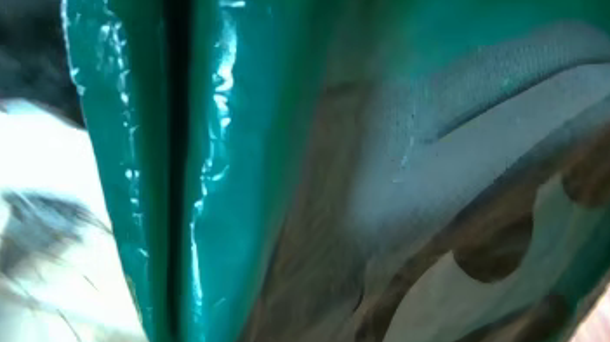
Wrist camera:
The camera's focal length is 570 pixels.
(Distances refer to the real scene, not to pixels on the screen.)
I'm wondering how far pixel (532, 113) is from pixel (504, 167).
1.0 cm
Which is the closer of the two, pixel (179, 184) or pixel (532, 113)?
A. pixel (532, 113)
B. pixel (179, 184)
B.
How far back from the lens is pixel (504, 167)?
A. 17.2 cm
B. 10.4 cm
B.
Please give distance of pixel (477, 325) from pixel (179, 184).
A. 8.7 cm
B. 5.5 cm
A.
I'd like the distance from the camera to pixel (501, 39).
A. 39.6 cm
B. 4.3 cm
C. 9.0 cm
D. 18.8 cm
C.
